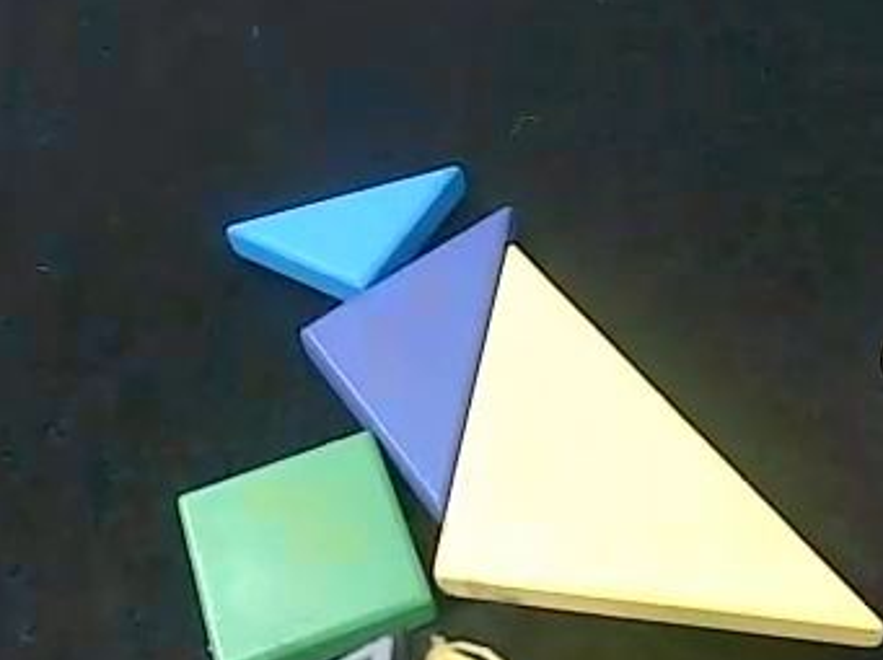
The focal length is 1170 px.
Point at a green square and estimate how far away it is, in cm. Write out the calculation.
Location: (306, 591)
Opposite edges: (200, 599), (407, 524)
Size in pixels = √((407 - 200)² + (599 - 524)²) = 220 px
Real size ≈ 3.4 cm
Depth = focal length · real size / size in pixels = 1170 · 3.4 / 220 = 18.1 cm
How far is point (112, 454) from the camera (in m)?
0.21
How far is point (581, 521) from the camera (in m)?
0.18
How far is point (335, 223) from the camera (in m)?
0.22
